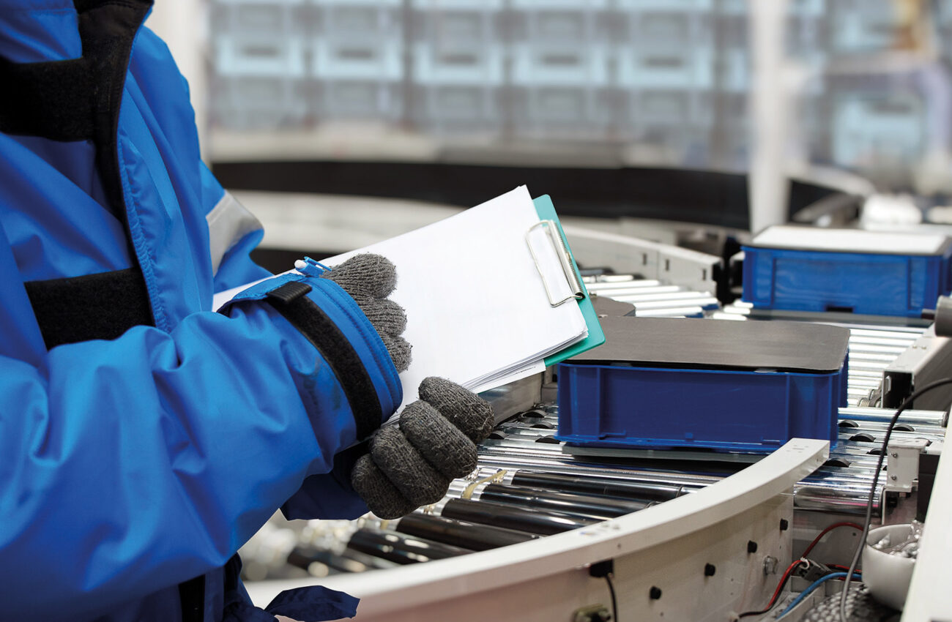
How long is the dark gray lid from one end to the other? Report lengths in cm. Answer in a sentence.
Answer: The longest measurement of the dark gray lid is around 44 cm.
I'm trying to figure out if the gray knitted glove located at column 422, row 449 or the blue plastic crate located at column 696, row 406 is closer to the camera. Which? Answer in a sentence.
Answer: From the camera's viewpoint, the closer of the gray knitted glove located at column 422, row 449 and the blue plastic crate located at column 696, row 406 is the gray knitted glove.
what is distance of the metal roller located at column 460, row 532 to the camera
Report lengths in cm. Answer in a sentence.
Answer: The scene depth at the metal roller located at column 460, row 532 is 206 cm.
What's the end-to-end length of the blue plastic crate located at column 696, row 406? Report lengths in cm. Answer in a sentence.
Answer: The longest measurement of the blue plastic crate located at column 696, row 406 is around 44 cm.
